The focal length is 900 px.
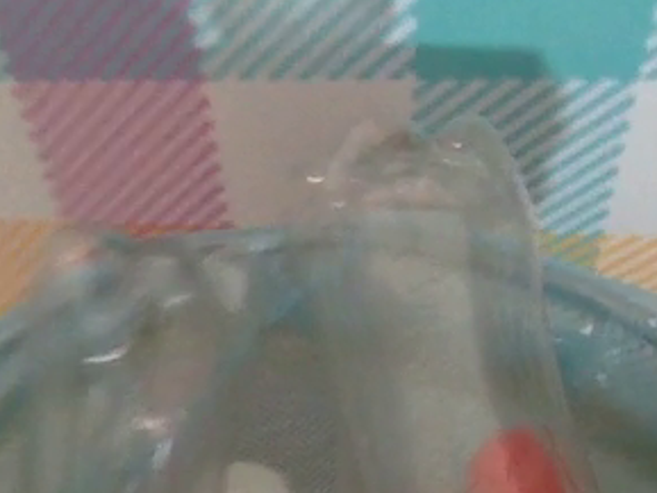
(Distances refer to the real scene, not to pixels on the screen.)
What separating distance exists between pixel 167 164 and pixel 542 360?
21.9 centimetres

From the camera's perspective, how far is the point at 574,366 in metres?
0.256

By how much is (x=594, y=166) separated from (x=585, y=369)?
0.164 metres

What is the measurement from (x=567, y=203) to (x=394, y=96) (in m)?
0.097

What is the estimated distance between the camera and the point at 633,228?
1.376ft

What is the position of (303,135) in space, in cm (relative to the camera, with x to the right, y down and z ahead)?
(-1.1, -4.9, 39.4)

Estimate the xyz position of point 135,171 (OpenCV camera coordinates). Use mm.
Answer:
(-92, -36, 419)

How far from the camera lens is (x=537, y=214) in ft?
1.370

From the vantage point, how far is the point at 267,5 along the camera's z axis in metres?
0.348

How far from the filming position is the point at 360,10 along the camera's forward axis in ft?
1.138

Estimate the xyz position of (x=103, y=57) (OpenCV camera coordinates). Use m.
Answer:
(-0.096, -0.080, 0.372)

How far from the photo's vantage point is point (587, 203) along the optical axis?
41.0cm

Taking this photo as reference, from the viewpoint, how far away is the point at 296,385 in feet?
1.098

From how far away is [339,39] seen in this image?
0.357 m

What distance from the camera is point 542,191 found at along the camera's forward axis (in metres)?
0.407
